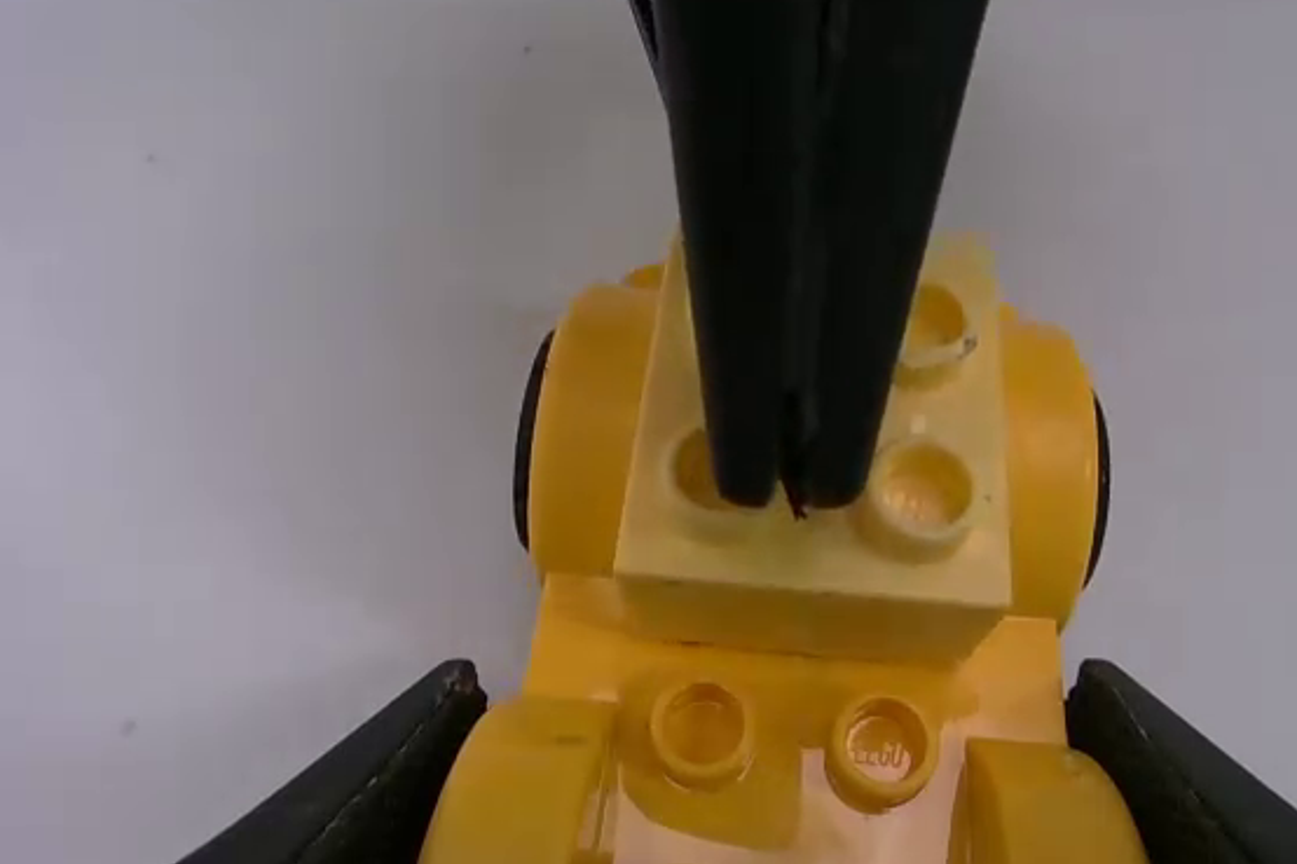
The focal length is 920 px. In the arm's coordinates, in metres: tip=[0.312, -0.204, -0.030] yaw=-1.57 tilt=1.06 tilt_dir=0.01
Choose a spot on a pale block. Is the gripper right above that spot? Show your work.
Pale block: pixel (813, 619)
Spot straight below the gripper: (761, 716)
Gap right in the image ~ 0.005 m
Gap up in the image ~ 0.001 m
Image right, in the arm's axes = (cos(yaw), sin(yaw)) = (cos(-1.57), sin(-1.57)) = (0.001, -1.000)
Image up, in the arm's axes = (-sin(yaw), cos(yaw)) = (1.000, 0.001)
Move = gap right * image right + gap up * image up = 0.005 * (0.001, -1.000) + 0.001 * (1.000, 0.001) = (0.001, -0.005) m
Goal = tip + move = (0.312, -0.204) + (0.001, -0.005) = (0.313, -0.209) m
Distance to move = sqrt(0.001**2 + (-0.005)**2) = 0.005 m
Lined up (within 0.02 m)? 0.005 < 0.02, so yes
